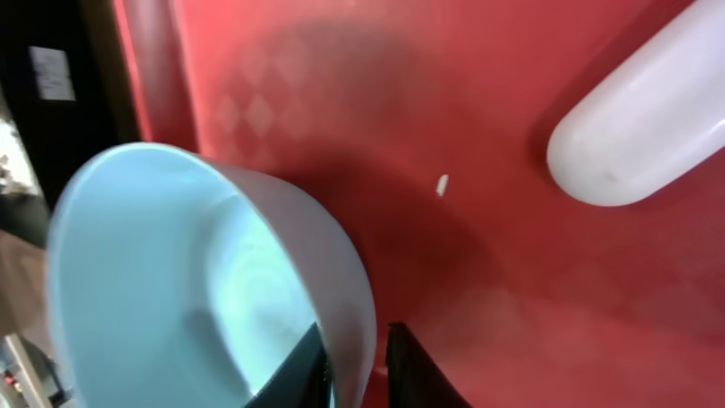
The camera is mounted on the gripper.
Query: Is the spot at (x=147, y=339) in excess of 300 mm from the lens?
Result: No.
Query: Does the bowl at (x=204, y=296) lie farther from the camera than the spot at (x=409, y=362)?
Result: Yes.
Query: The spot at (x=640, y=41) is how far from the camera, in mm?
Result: Approximately 69 mm.
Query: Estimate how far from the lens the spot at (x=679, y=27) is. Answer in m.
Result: Approximately 0.062 m.
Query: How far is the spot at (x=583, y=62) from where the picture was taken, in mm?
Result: Approximately 75 mm.
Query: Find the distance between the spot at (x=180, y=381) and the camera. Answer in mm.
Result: Approximately 145 mm.
